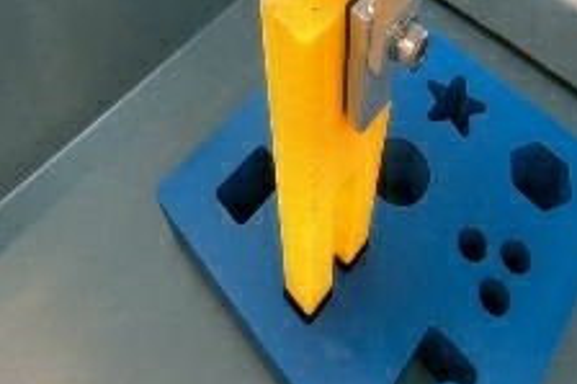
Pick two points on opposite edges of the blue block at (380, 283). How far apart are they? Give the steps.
Actual span ≈ 23.3 cm
Opposite edges: (282, 382), (548, 116)
Span in pixels = √((548 − 282)² + (382 − 116)²) = 376 px
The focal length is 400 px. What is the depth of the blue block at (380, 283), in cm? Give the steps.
Depth = focal length × actual span ÷ span in pixels = 400 × 23.3 ÷ 376 = 24.8 cm
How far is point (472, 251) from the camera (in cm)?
26.3
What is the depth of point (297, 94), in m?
0.125
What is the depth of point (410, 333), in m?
0.225
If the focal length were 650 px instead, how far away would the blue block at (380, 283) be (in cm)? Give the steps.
Depth = focal length × actual span ÷ span in pixels = 650 × 23.3 ÷ 376 = 40.3 cm
